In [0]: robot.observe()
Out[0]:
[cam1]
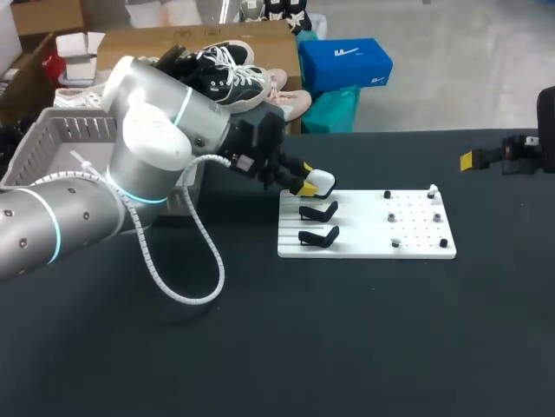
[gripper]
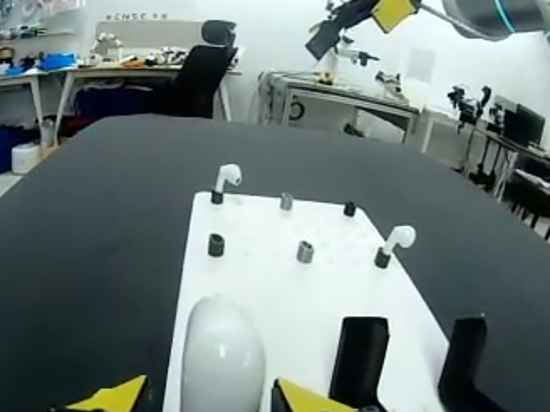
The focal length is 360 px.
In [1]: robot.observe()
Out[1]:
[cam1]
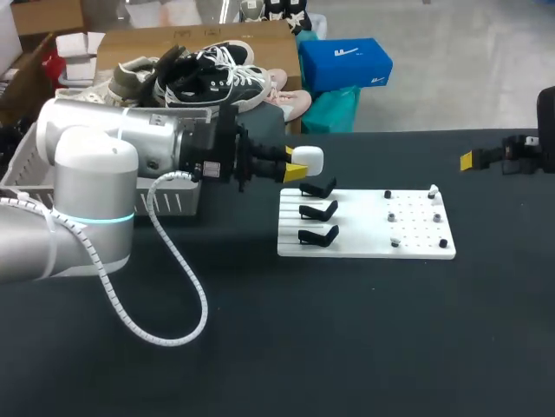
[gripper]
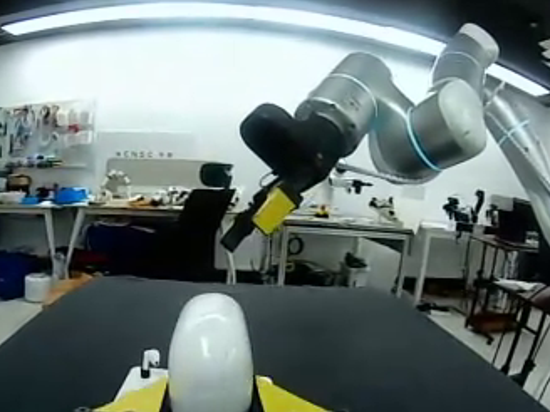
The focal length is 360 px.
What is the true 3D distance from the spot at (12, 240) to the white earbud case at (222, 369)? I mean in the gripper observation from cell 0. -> ~0.230 m
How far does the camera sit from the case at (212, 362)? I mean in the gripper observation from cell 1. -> ~0.080 m
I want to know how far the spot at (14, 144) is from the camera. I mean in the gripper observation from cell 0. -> ~2.130 m
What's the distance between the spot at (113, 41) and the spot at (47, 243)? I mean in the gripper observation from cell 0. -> ~2.927 m
